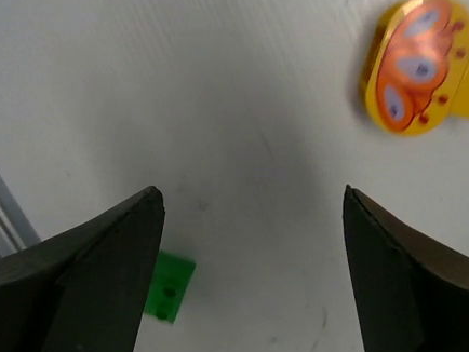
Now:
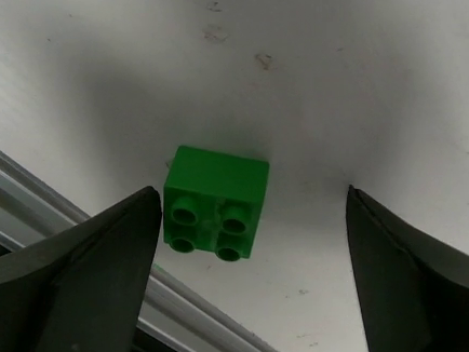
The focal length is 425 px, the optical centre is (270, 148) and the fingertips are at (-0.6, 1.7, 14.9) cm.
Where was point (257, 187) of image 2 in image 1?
[187, 274]
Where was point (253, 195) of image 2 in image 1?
[183, 278]
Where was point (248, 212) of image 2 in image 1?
[178, 286]
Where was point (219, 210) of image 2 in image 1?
[162, 282]
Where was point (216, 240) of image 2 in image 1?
[157, 304]
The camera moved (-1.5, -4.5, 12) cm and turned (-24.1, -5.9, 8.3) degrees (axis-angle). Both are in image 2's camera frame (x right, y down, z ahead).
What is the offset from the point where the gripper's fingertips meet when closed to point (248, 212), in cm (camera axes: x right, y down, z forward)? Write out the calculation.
Match in image 1: (178, 286)
Lens distortion: small
Without the rotation = (178, 286) rotated by (24.1, 5.9, -8.3) degrees = (234, 110)
Parallax in y = 110 − 212 = -102 px
Pixels from centre = 110 − 148 = -38 px
Depth = (focal length × move down − pixels from centre × move ahead) / parallax = (425 × (-4.5) − (-38) × 12) / (-102) = (-1912.5 − (-456)) / (-102) = -1456.5 / (-102) = 14.3 cm
Right of the camera = (x − centre x) × depth / focal length = (248 − 270) × 14.3 / 425 = -0.7 cm
Down from the camera = (y − centre y) × depth / focal length = (212 − 148) × 14.3 / 425 = 2.2 cm
Offset = (right, down, depth) − fingertips = (-0.7, 2.2, 14.3) − (-0.6, 1.7, 14.9) = (-0.1, 0.5, -0.6) cm
Between the fingers? yes
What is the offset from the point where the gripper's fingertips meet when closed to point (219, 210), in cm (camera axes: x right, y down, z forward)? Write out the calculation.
Match in image 1: (162, 282)
Lens distortion: small
Without the rotation = (162, 282) rotated by (24.1, 5.9, -8.3) degrees = (218, 109)
Parallax in y = 109 − 210 = -101 px
Pixels from centre = 109 − 148 = -39 px
Depth = (focal length × move down − pixels from centre × move ahead) / parallax = (425 × (-4.5) − (-39) × 12) / (-101) = (-1912.5 − (-468)) / (-101) = -1444.5 / (-101) = 14.3 cm
Right of the camera = (x − centre x) × depth / focal length = (219 − 270) × 14.3 / 425 = -1.7 cm
Down from the camera = (y − centre y) × depth / focal length = (210 − 148) × 14.3 / 425 = 2.1 cm
Offset = (right, down, depth) − fingertips = (-1.7, 2.1, 14.3) − (-0.6, 1.7, 14.9) = (-1.1, 0.4, -0.6) cm
Between the fingers? yes
